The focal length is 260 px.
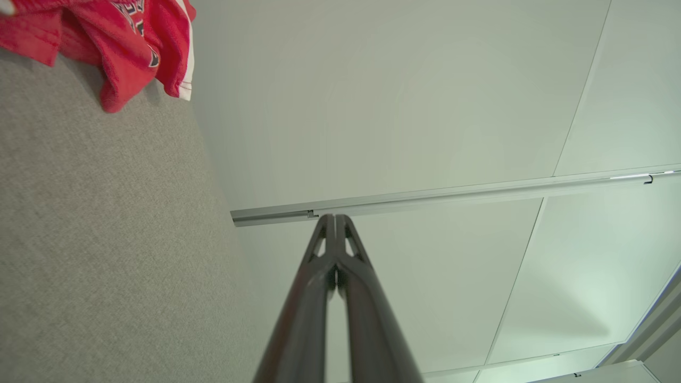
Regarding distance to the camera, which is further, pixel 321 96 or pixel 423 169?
pixel 423 169

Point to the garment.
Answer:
(122,37)

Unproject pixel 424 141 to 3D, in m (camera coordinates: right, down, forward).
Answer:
(0.181, -0.092, 0.565)

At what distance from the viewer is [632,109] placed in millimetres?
539

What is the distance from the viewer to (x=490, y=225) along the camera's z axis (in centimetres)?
69.4

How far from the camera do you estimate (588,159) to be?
0.61 m

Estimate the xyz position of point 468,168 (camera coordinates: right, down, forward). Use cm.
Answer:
(29.8, -3.6, 60.9)

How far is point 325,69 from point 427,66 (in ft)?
0.64

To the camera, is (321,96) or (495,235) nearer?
(321,96)

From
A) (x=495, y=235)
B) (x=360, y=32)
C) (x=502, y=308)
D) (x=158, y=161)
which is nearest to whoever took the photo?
(x=158, y=161)

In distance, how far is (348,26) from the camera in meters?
0.47

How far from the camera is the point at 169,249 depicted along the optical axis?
238 mm

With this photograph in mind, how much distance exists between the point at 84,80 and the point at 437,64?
1.680ft

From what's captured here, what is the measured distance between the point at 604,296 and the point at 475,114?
2.886ft

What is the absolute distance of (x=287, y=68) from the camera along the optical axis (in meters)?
0.50

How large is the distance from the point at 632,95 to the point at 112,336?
0.90m

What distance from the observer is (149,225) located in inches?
8.47

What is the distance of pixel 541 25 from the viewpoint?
18.58 inches
